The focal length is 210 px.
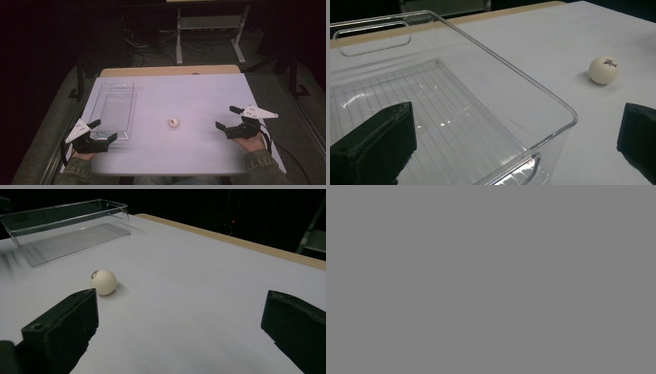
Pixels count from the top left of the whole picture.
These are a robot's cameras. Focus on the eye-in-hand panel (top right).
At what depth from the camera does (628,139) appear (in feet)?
0.262

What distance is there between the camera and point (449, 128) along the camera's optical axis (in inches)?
9.14

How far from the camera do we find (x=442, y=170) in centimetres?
19.2

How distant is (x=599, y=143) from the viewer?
0.739ft

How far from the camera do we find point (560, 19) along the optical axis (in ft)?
1.734

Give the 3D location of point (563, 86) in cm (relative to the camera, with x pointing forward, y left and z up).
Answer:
(30.5, -10.5, 0.8)

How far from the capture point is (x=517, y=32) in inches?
17.86

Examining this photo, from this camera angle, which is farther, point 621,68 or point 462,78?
point 621,68

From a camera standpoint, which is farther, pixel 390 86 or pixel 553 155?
pixel 390 86

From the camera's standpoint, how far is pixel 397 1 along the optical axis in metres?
1.497

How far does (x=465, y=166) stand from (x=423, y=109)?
3.71 inches

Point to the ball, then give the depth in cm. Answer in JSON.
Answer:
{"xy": [604, 70], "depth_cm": 28.2}

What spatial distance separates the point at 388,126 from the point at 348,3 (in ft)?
4.892

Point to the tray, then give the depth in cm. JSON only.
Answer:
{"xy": [439, 105], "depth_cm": 25.9}

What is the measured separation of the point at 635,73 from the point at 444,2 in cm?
165.2

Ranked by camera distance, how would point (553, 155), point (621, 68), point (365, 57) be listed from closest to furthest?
1. point (553, 155)
2. point (365, 57)
3. point (621, 68)

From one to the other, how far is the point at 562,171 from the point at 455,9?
5.916 feet

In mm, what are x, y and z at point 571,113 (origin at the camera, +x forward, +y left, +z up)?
(142, -54, -15)

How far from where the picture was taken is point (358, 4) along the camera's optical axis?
4.097ft
